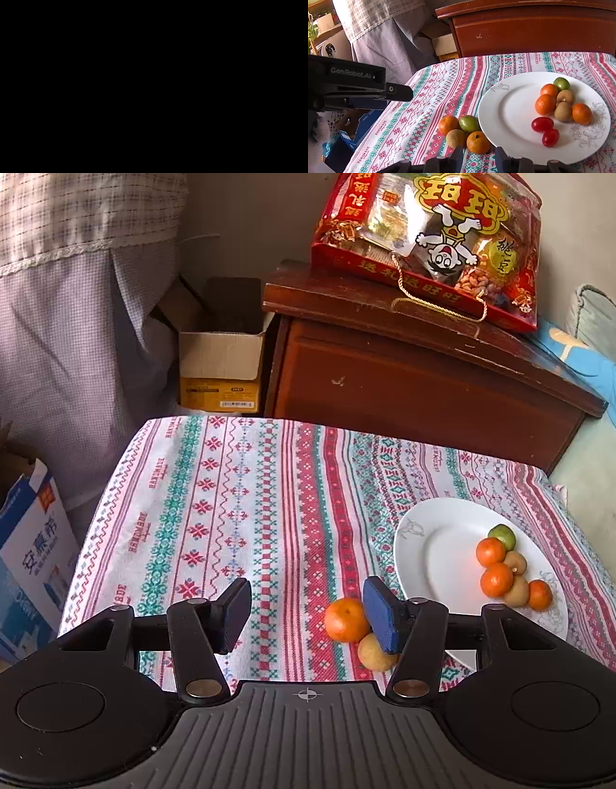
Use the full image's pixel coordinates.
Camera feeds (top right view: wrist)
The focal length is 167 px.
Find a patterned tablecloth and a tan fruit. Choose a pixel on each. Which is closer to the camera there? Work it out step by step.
Patterned tablecloth: pixel (440, 85), depth: about 38.1 cm
Tan fruit: pixel (455, 137), depth: about 22.0 cm
Depths: 22.0 < 38.1
Closer: tan fruit
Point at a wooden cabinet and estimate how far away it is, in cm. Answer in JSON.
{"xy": [536, 27], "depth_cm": 34.1}
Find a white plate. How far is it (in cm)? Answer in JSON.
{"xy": [502, 103], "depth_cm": 26.7}
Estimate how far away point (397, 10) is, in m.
0.455
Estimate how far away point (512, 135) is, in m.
0.213
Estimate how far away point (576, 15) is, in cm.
28.7
